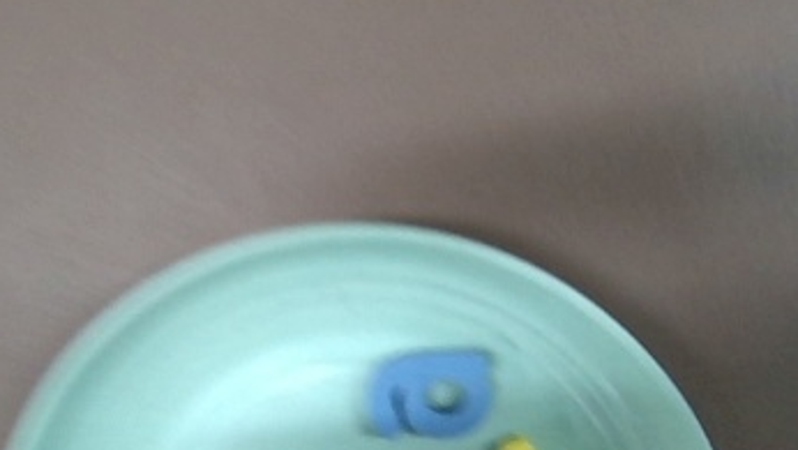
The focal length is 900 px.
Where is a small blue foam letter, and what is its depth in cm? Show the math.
Pixel: (434, 393)
Opposite edges: (372, 394), (492, 394)
Apparent span = 492 − 372 = 120 px
Actual span ≈ 3.3 cm
Distance from the camera = focal length × actual span ÷ apparent span = 900 × 3.3 ÷ 120 = 24.8 cm
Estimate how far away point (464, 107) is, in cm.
24.8
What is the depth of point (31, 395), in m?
0.27
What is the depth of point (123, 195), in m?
0.26
